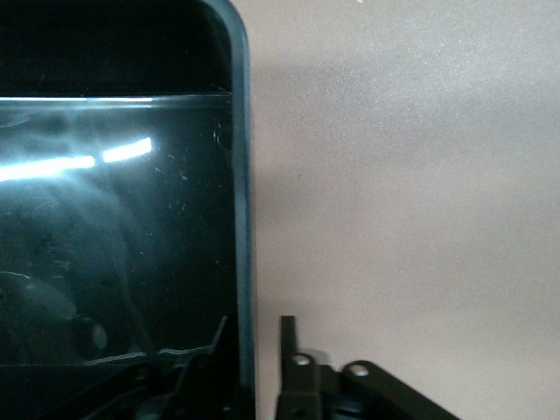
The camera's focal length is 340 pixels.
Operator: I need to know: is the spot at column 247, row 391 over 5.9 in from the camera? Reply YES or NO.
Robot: NO.
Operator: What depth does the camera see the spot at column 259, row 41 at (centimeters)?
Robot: 16.8 cm.
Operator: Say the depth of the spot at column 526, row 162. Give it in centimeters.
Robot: 17.7 cm.
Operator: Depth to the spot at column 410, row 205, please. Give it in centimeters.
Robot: 18.3 cm.
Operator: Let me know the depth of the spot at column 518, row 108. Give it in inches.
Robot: 6.8 in.
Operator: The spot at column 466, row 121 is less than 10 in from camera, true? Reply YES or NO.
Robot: YES.
